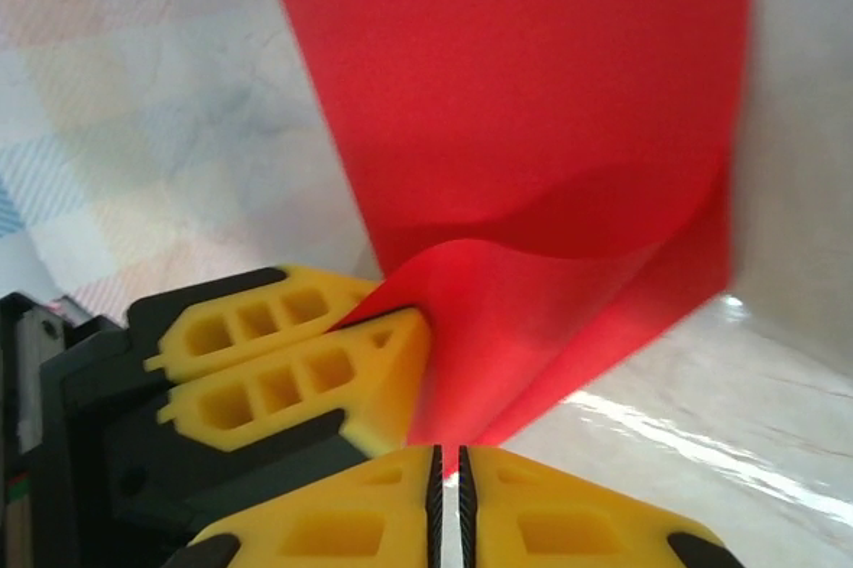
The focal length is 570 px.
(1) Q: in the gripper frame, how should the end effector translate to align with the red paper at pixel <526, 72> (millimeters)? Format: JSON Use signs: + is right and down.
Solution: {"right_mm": 14, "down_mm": -58}
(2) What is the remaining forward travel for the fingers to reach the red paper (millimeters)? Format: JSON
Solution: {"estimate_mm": 38}
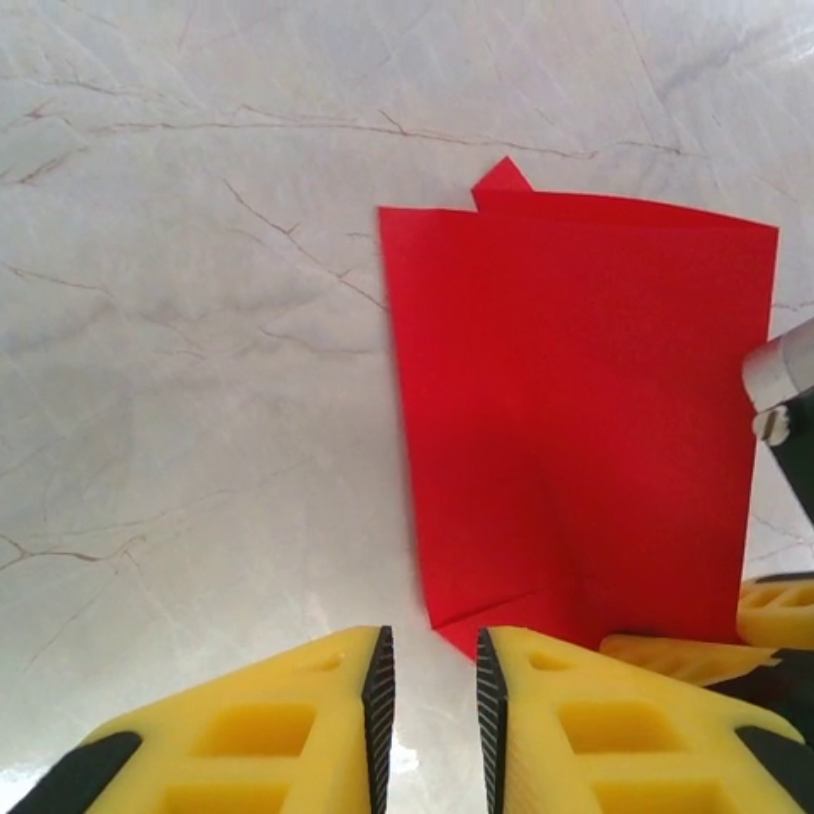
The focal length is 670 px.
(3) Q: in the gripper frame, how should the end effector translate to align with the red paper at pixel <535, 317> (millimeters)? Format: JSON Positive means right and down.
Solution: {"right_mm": 25, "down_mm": -20}
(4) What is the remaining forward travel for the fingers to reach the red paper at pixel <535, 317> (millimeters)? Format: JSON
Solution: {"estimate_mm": 90}
